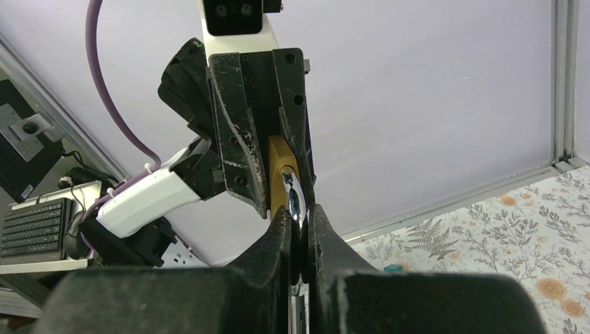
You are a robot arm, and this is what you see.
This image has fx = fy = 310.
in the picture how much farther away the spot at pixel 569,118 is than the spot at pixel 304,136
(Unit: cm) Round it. 49 cm.
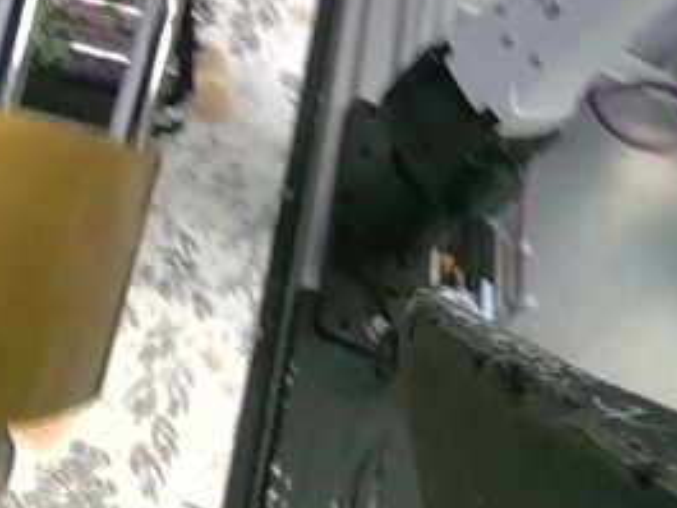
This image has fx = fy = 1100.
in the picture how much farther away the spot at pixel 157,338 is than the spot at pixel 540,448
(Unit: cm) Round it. 50 cm.
